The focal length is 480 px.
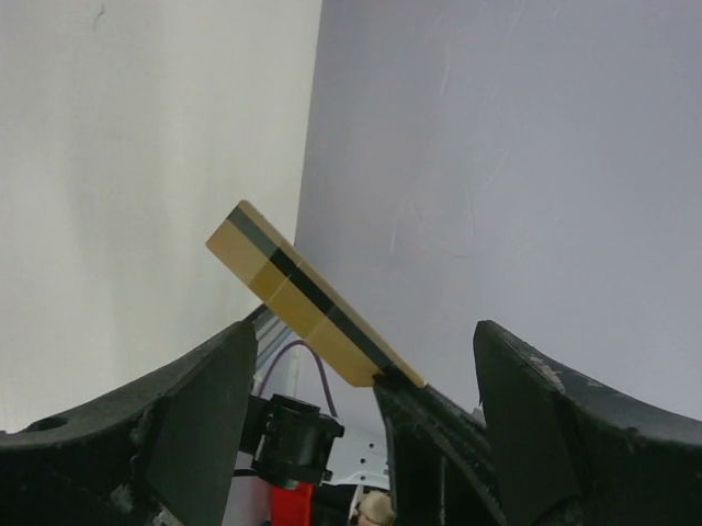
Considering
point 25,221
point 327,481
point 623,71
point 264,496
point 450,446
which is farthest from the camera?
point 264,496

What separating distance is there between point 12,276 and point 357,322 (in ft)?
0.714

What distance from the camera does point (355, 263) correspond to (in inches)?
30.69

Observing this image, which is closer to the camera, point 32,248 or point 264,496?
point 32,248

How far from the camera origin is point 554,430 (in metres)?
0.080

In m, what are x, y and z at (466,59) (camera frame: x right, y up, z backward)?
(0.157, 0.276, -0.635)

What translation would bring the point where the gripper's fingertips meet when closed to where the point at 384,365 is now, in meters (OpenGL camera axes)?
(0.008, -0.018, -0.023)

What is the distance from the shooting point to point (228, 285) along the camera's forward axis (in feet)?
1.767

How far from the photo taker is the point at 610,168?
0.620 metres

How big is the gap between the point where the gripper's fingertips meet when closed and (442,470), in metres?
0.080

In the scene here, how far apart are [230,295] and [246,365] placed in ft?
1.409

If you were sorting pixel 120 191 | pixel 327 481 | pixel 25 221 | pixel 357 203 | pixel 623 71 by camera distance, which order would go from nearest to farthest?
pixel 25 221, pixel 120 191, pixel 327 481, pixel 623 71, pixel 357 203

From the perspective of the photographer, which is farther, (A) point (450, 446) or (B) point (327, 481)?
(B) point (327, 481)

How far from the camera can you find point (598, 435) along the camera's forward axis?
6.5 centimetres

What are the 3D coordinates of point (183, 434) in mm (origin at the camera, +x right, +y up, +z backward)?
(-31, -32, -90)

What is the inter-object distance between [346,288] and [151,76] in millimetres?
513

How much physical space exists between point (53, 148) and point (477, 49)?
537 mm

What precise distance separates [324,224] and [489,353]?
662mm

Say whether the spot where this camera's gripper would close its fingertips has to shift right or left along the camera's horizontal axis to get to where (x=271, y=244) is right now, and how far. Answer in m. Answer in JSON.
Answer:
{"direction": "left", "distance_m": 0.030}

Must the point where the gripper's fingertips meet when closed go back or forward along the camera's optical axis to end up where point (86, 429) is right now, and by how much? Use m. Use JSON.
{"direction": "back", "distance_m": 0.083}

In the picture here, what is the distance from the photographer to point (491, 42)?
62.0cm

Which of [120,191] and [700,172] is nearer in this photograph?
[120,191]

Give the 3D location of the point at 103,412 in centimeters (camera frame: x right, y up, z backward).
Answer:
(-3.9, -2.4, -7.6)

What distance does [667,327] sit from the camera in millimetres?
658

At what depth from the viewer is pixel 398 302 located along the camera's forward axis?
0.778 metres

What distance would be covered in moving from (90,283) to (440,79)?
1.703ft

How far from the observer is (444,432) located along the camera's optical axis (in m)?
0.170
